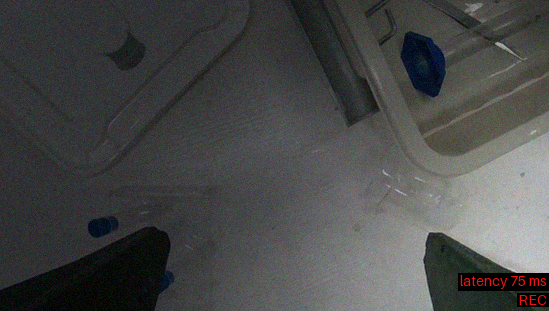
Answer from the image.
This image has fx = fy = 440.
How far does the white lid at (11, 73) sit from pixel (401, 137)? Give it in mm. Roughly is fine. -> about 325 mm
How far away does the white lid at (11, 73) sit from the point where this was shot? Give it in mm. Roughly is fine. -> about 387 mm
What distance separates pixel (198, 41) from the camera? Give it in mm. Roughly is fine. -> about 390 mm
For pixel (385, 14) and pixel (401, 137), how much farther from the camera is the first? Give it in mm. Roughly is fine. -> about 144 mm
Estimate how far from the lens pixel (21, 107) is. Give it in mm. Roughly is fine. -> about 387 mm
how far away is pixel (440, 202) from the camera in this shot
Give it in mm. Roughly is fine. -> about 398 mm
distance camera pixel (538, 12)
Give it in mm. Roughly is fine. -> about 399 mm
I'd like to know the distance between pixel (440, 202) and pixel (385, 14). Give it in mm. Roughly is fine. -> about 177 mm
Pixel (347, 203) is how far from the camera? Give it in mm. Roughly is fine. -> about 397 mm
